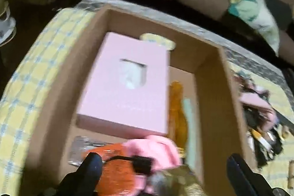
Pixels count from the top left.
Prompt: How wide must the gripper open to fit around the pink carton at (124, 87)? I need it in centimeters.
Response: 11.7cm.

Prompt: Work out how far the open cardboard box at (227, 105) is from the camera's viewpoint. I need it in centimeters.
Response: 26.0cm.

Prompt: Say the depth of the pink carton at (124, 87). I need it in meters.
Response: 0.245m.

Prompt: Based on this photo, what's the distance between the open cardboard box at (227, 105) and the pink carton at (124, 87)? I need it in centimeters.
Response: 15.1cm.

